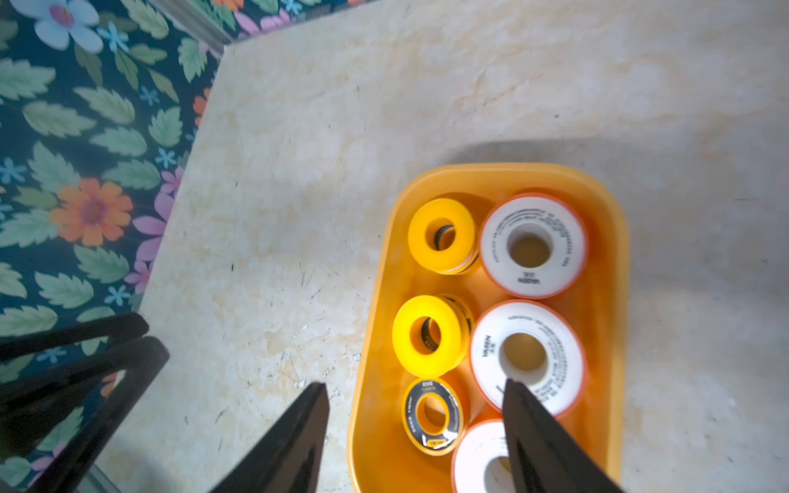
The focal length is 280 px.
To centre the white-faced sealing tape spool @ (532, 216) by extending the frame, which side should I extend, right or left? right
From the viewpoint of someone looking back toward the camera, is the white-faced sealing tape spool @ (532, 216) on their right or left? left
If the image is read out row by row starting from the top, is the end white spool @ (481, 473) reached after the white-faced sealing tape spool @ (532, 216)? yes
